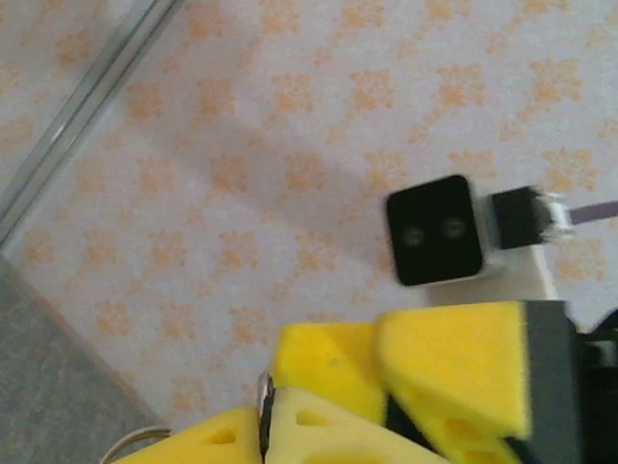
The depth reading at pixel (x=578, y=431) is 156 millimetres.
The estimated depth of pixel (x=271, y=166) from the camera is 672 millimetres.
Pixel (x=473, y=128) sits 628 millimetres from the camera.
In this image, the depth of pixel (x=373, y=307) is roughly 665 millimetres.
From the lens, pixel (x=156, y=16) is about 656 millimetres away.
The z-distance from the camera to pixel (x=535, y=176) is 621 millimetres.
